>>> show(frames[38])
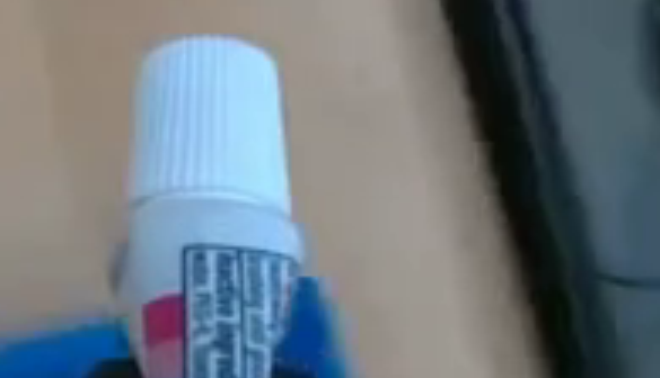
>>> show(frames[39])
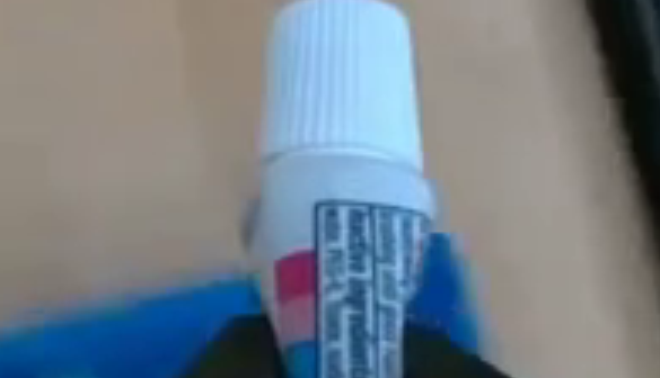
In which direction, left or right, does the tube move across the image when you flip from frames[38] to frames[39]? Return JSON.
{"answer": "right"}
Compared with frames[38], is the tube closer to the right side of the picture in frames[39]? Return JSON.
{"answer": "yes"}
